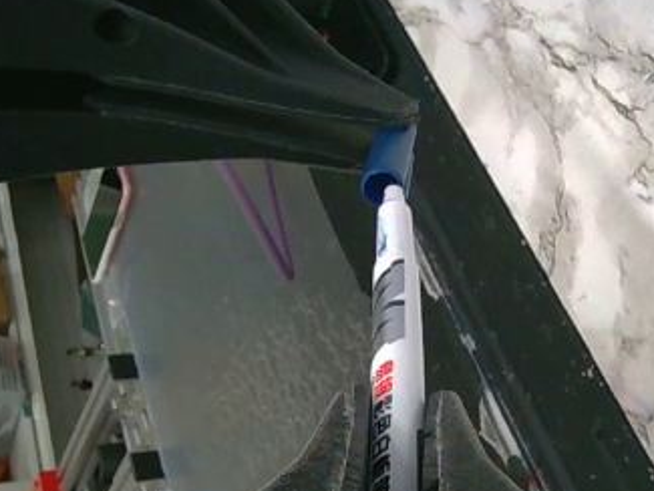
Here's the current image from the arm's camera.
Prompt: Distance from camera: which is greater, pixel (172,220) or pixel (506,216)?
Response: pixel (172,220)

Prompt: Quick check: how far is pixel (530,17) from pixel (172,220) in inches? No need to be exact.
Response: 19 inches

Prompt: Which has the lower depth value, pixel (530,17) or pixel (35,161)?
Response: pixel (35,161)

